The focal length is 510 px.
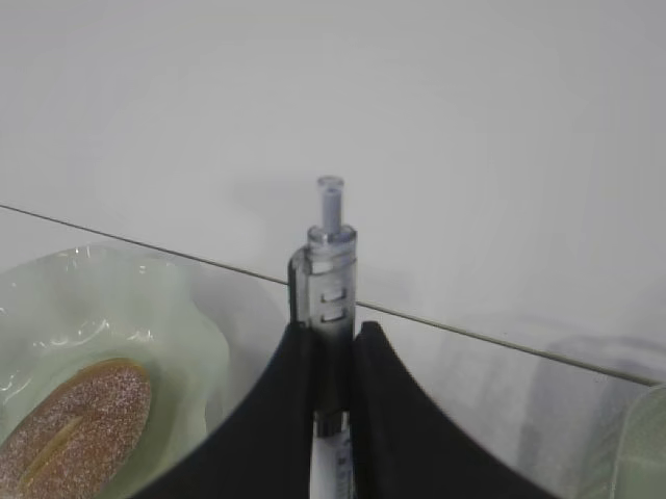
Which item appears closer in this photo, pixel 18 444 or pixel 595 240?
pixel 18 444

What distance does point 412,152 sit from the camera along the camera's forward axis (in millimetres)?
496

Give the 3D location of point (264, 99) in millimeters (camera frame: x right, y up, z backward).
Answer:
(-75, 139, -545)

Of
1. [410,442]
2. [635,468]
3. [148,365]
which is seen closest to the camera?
[410,442]

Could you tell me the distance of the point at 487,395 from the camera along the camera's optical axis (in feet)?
1.198

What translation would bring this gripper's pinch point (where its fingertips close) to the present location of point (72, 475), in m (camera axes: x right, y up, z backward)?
(-0.152, -0.118, -0.179)

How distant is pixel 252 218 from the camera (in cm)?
46.2

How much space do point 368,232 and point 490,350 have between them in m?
0.140

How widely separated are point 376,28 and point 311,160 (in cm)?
21.1

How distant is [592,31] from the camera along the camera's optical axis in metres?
0.580

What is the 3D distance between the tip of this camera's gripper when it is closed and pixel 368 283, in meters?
0.303

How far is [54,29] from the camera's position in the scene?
0.629 meters

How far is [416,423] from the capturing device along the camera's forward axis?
0.251 feet

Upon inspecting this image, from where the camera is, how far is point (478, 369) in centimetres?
37.6

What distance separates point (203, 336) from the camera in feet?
1.156

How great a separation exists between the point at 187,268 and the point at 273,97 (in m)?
0.215

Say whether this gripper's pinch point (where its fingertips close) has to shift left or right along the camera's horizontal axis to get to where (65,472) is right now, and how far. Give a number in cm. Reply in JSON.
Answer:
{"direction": "left", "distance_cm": 15.5}

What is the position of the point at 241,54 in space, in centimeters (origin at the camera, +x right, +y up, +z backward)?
(-10.6, 20.1, -58.8)

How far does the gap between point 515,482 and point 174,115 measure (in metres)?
0.534

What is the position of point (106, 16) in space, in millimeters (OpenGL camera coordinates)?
(-283, 265, -639)

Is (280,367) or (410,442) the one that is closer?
(410,442)

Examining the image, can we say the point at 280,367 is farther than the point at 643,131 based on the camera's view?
No

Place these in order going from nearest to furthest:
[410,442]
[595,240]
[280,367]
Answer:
[410,442] → [280,367] → [595,240]

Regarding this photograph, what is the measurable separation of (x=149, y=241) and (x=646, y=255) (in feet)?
1.382

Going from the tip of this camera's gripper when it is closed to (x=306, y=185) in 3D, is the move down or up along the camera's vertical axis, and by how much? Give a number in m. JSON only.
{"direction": "up", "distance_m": 0.067}

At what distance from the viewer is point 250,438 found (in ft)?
0.239

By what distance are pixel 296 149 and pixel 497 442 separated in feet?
1.022
